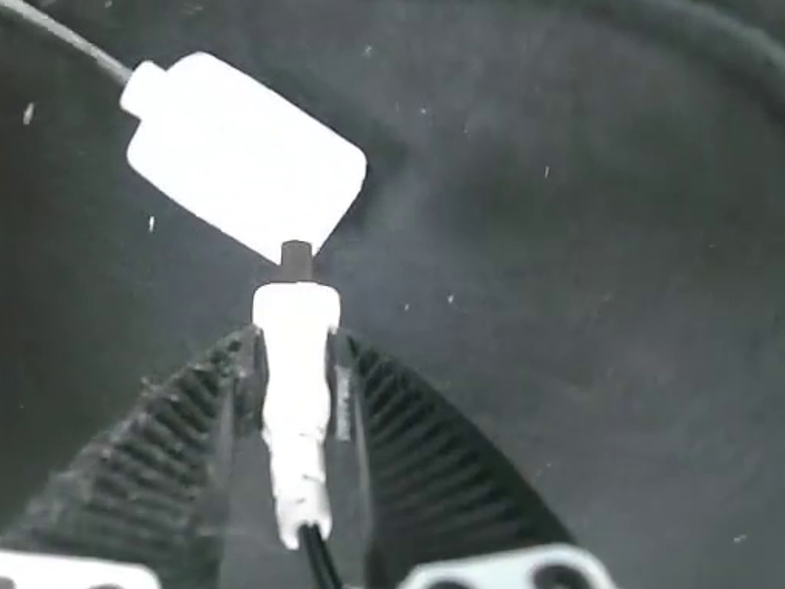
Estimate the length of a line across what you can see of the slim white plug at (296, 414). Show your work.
True size ≈ 4.5 cm
Edges: (296, 283), (296, 548)
Size in the image = 548 - 283 = 265 px
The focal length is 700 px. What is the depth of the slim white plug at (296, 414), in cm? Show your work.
Distance from the camera = focal length * true size / size in the image = 700 * 4.5 / 265 = 11.9 cm
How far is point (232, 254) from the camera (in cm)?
18.5
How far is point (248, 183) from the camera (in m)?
0.158
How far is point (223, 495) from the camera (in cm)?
9.9
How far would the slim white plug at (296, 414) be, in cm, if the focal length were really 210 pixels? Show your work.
Distance from the camera = focal length * true size / size in the image = 210 * 4.5 / 265 = 3.6 cm
